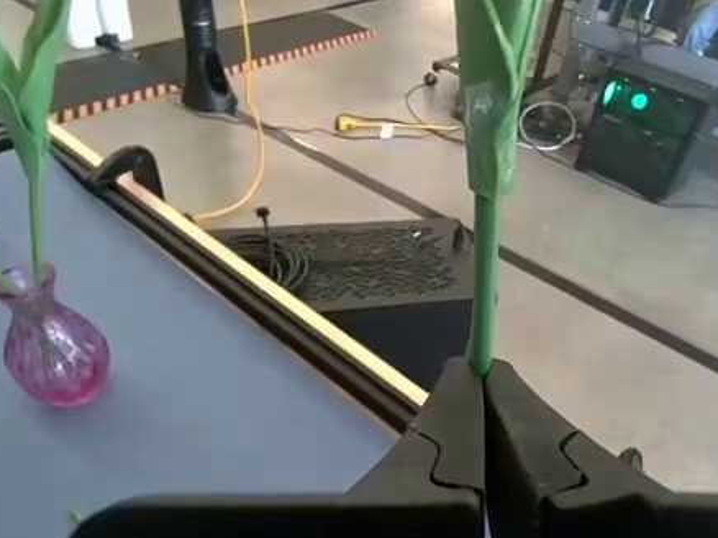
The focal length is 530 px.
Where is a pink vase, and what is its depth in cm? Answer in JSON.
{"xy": [54, 351], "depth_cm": 35.3}
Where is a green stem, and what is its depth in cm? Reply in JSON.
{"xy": [489, 205], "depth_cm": 10.0}
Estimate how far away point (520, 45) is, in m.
0.090
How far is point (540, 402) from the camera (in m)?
0.084
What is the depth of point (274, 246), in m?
0.940
